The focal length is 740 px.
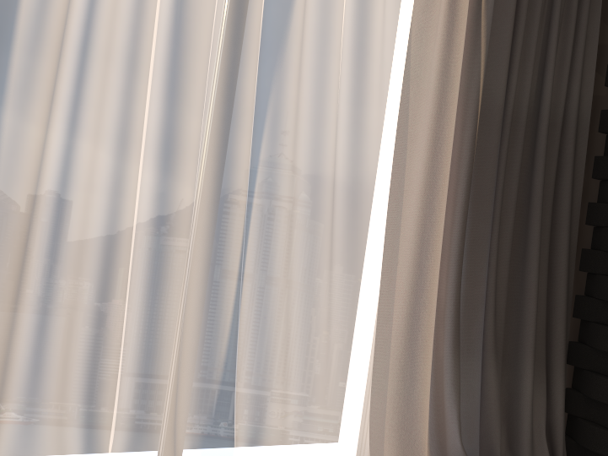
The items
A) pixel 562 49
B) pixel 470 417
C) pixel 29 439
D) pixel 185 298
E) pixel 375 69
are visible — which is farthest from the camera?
pixel 562 49

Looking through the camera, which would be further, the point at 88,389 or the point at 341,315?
the point at 341,315

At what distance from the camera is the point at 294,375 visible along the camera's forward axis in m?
2.67

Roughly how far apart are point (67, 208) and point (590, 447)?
2171 mm

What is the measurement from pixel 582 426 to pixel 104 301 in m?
1.96

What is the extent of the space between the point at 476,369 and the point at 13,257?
1727 mm

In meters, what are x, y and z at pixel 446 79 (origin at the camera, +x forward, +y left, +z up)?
(2.81, -0.55, 0.57)

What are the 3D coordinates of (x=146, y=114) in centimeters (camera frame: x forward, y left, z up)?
(227, 47, 34)

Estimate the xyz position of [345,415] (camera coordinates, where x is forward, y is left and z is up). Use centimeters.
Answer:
(279, -16, -70)

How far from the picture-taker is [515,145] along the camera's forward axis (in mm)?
3011

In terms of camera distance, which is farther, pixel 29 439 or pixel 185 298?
pixel 185 298

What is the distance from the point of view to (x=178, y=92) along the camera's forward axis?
233cm

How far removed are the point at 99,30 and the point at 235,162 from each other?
57cm

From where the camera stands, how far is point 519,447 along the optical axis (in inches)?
115

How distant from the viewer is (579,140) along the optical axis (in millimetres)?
3171

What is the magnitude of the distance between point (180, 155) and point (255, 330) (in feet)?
2.20

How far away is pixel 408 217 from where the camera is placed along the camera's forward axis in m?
2.80

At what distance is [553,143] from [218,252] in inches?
61.3

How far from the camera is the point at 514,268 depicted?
10.1 ft

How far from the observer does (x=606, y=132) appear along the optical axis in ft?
10.0

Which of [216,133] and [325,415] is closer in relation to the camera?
[216,133]

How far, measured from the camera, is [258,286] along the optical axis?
2.58 metres

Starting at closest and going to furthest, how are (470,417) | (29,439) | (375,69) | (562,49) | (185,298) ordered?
(29,439)
(185,298)
(375,69)
(470,417)
(562,49)
